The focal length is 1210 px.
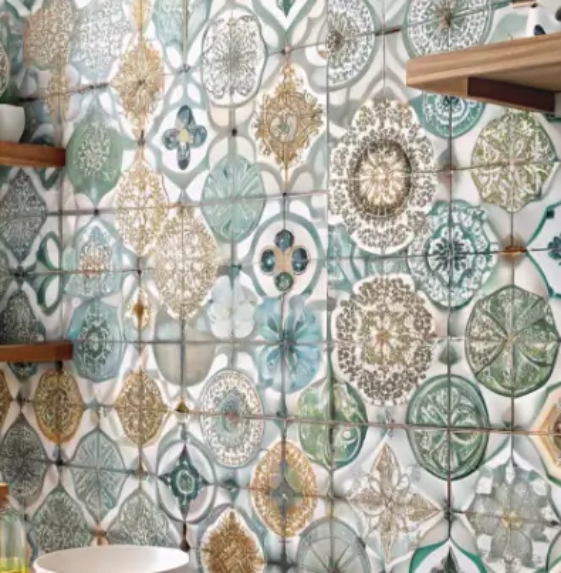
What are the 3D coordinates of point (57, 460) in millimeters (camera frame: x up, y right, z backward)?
(-330, -423, -2292)

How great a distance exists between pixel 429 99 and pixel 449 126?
0.18 ft

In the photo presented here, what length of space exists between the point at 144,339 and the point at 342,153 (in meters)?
0.54

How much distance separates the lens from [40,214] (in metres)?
2.33

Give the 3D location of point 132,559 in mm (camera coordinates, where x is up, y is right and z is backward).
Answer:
(-444, -240, -1961)

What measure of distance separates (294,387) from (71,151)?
70 centimetres

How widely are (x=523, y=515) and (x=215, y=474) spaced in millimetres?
598

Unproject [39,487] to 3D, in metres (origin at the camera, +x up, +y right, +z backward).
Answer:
(-0.39, -0.47, -2.33)

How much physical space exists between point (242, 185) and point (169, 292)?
0.25 metres

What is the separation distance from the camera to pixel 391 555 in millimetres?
1759

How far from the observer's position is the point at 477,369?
1653mm

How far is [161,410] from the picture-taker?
211cm

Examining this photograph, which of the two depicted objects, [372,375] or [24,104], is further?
[24,104]

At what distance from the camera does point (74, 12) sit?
7.47 feet

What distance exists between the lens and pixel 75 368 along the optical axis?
7.41 ft

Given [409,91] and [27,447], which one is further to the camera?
[27,447]

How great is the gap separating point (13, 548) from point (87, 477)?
280mm

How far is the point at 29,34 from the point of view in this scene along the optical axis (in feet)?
7.76

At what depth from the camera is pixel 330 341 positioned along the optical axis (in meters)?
1.84

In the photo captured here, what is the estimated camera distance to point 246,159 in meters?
1.97

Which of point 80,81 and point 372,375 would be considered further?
point 80,81
